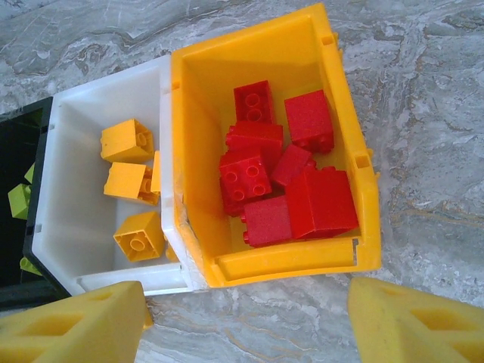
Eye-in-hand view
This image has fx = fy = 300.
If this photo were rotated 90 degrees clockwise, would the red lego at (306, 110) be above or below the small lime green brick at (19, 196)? below
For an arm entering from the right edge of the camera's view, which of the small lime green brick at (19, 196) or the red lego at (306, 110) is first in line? the red lego
